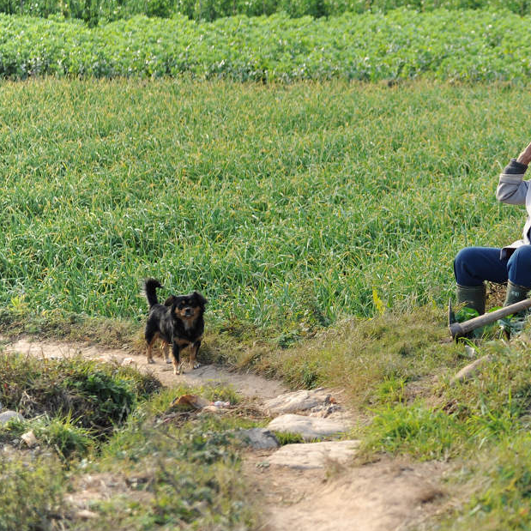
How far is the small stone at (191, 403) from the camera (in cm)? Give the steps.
Edges: (169, 405), (208, 402)
Physical size ~ 21.0 cm
Apparent size = sqrt((208 - 169)**2 + (405 - 402)**2) = 39 px
Focal length ~ 1840 px
Distance from the camera = focal length * physical size / apparent size = 1840 * 21.0 / 39 = 990.8 cm
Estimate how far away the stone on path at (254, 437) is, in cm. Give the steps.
Edges: (236, 438), (277, 438)
Physical size ~ 20.2 cm
Apparent size = 277 - 236 = 41 px
Distance from the camera = focal length * physical size / apparent size = 1840 * 20.2 / 41 = 906.5 cm
